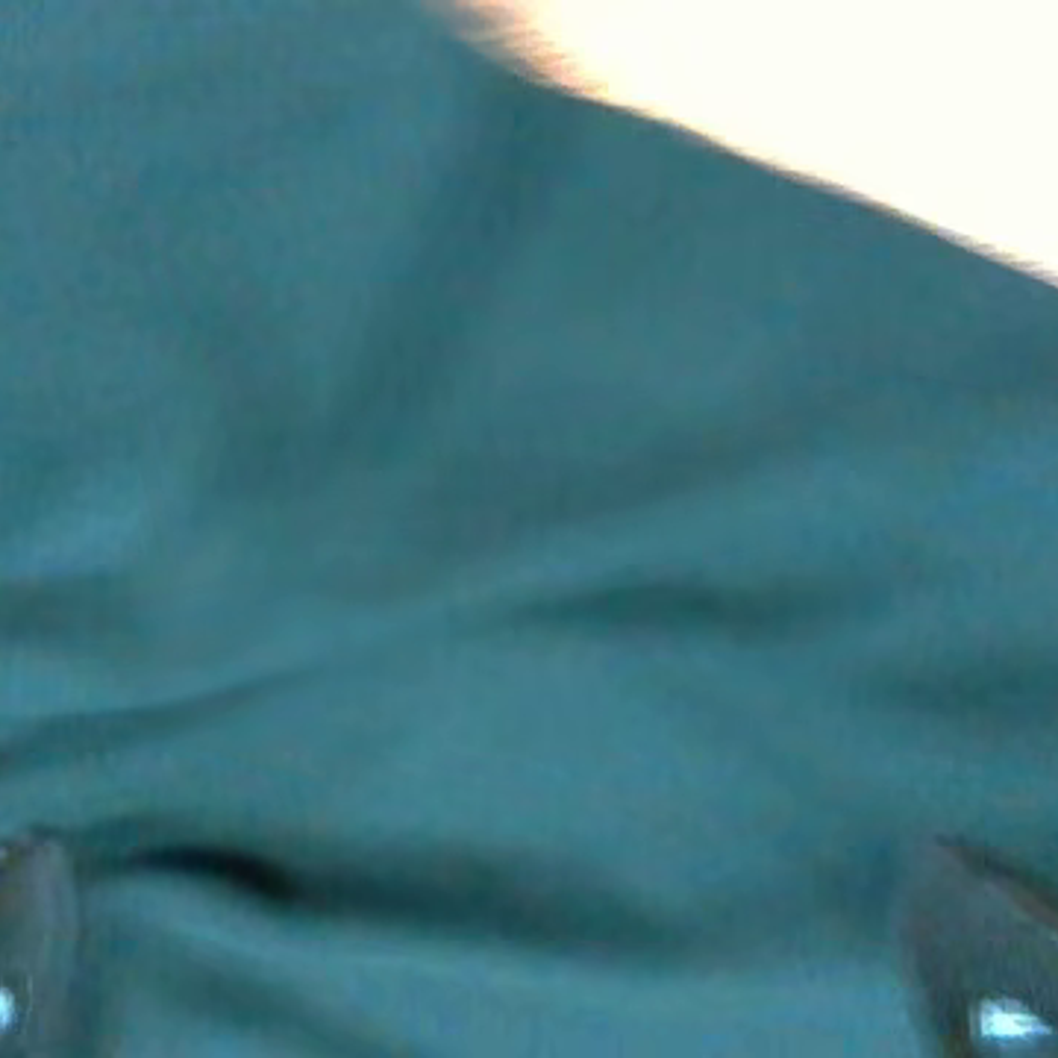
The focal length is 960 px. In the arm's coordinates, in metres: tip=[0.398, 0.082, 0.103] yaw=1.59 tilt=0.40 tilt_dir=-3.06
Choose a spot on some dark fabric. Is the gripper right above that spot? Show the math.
Dark fabric: at (342, 486)
Spot straight below the gripper: (521, 668)
Gap right in the picture ~ -0.039 m
Gap up in the picture ~ 0.040 m
Picture right, in the arm's axes = (cos(yaw), sin(yaw)) = (cos(1.59), sin(1.59)) = (-0.019, 1.000)
Picture up, in the arm's axes = (-sin(yaw), cos(yaw)) = (-1.000, -0.019)
Move = gap right * picture right + gap up * picture up = -0.039 * (-0.019, 1.000) + 0.040 * (-1.000, -0.019) = (-0.039, -0.040) m
Goal = tip + move = (0.398, 0.082) + (-0.039, -0.040) = (0.359, 0.042) m
Length of the move = sqrt((-0.039)**2 + (-0.040)**2) = 0.056 m
Lined up (within 0.02 m)? 0.056 >= 0.02, so no
